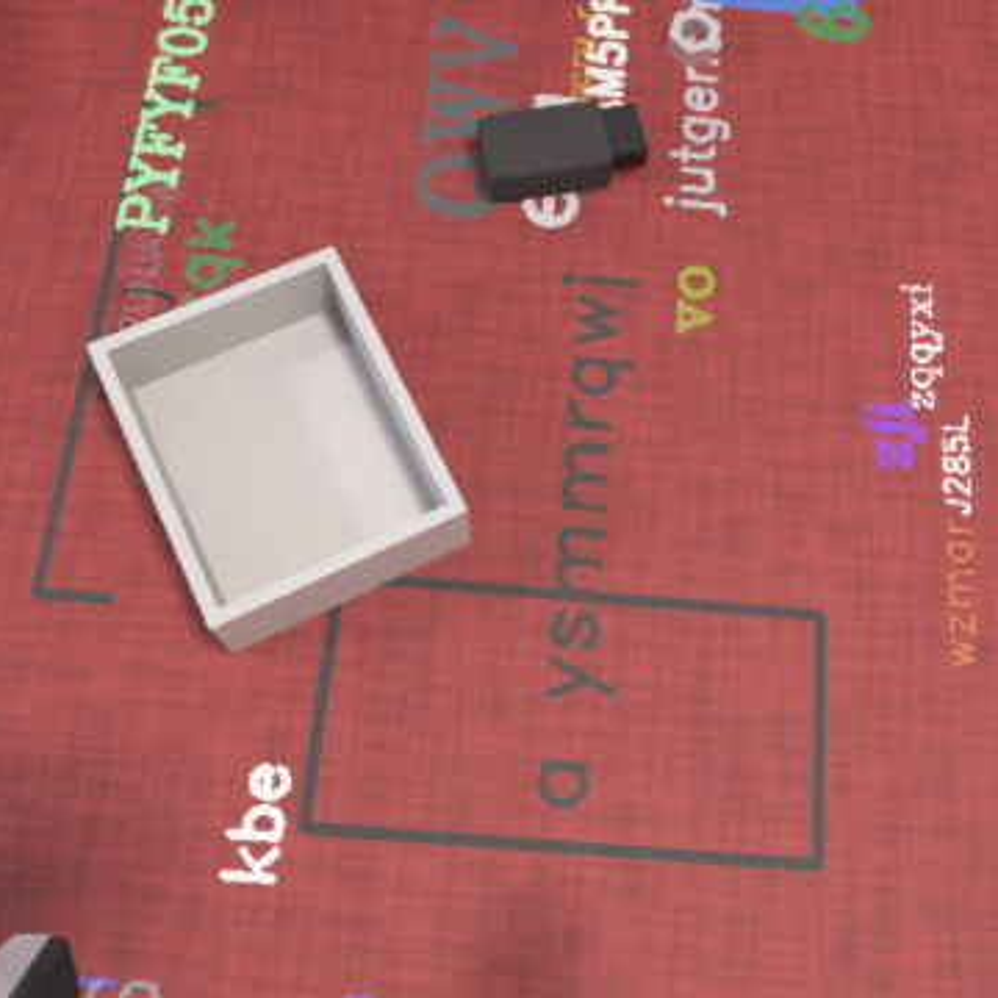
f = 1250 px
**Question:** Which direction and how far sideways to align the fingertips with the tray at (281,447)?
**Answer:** left by 10.3 cm

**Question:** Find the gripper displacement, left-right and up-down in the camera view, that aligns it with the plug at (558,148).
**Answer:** left by 2.2 cm; up by 2.5 cm

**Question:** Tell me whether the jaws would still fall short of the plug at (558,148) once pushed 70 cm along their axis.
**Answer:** no

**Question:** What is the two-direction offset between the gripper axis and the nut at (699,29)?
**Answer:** right by 2.4 cm; up by 5.6 cm

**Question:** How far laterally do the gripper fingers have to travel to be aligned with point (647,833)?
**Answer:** right by 0.6 cm

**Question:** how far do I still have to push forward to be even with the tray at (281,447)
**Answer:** around 25.2 cm

